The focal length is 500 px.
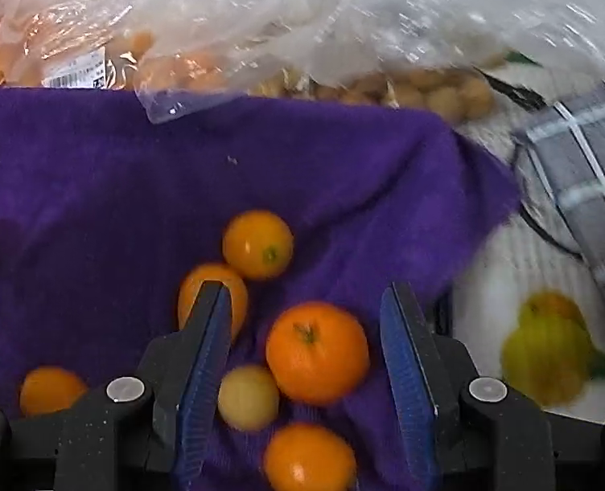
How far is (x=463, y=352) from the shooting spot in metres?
0.093

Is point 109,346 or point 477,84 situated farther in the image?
point 477,84

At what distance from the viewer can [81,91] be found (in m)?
0.278

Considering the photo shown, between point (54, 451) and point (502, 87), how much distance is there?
320 mm

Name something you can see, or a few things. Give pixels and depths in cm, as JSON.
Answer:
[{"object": "purple towel", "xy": [103, 178], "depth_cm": 28.1}, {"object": "fruit-print worktop cover", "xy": [537, 267], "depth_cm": 24.5}]

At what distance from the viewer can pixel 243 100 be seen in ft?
0.872

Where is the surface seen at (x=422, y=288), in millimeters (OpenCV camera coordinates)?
(52, 20, 213)

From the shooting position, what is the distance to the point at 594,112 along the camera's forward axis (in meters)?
0.237

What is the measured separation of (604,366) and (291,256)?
17.0 cm

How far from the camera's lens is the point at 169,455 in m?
0.072

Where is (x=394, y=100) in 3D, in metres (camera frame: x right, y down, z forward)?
(0.055, -0.085, 0.283)

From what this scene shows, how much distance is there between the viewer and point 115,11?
28.0 cm

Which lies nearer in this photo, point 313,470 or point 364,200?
point 313,470

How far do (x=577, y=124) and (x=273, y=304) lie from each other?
188 millimetres

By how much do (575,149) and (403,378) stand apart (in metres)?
0.202

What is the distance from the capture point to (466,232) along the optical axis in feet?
0.721

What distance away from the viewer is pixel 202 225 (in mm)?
259

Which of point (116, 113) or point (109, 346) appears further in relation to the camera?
point (116, 113)
